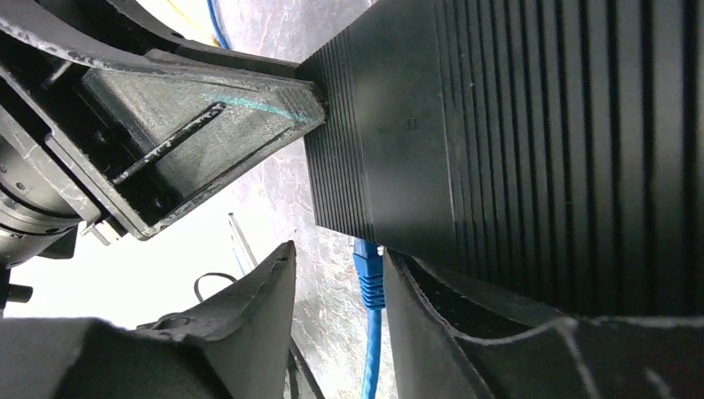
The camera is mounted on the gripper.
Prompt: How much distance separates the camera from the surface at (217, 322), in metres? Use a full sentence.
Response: The surface at (217, 322) sits 0.073 m from the camera.

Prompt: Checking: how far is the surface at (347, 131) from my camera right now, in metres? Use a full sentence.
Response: From the lens, the surface at (347, 131) is about 0.122 m away.

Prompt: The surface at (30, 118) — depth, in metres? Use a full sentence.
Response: Measured from the camera, the surface at (30, 118) is 0.136 m away.

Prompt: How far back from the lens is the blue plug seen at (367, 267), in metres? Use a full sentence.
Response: The camera sees the blue plug seen at (367, 267) at a depth of 0.147 m.

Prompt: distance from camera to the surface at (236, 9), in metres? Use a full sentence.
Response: The surface at (236, 9) sits 0.363 m from the camera.

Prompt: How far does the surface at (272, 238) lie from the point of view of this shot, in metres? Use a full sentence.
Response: The distance from the camera to the surface at (272, 238) is 0.387 m.

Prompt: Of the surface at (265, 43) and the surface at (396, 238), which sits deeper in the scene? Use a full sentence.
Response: When the surface at (265, 43) and the surface at (396, 238) are compared by camera distance, the farther is the surface at (265, 43).

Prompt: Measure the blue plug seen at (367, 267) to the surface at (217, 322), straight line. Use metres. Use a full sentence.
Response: The distance of the blue plug seen at (367, 267) from the surface at (217, 322) is about 0.081 m.

